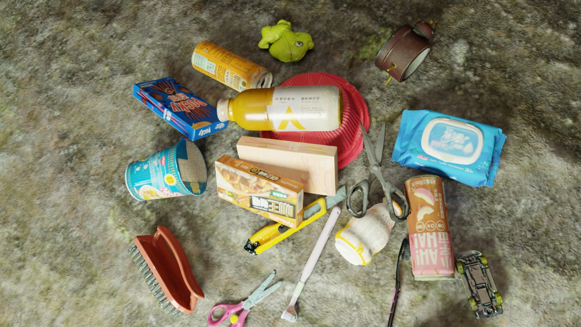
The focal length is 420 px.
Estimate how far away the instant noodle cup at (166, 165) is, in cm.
70.2
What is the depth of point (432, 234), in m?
0.575
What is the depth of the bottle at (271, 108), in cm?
63.0
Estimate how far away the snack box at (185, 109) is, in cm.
73.9
